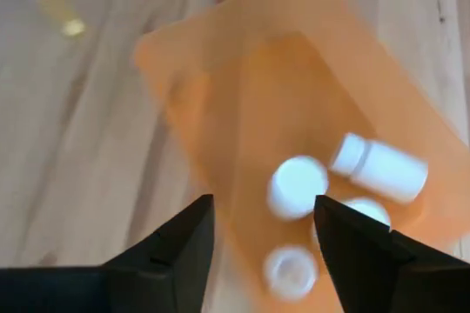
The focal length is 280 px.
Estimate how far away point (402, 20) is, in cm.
33.1
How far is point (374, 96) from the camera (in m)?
0.295
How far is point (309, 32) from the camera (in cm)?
31.6
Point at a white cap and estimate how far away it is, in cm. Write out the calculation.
Position in the image: (290, 265)
Edge pixels: (266, 279), (316, 267)
Span in pixels = √((316 - 266)² + (279 - 267)²) = 51 px
Actual span ≈ 3.5 cm
Depth = focal length · actual span / span in pixels = 280 · 3.5 / 51 = 19.2 cm
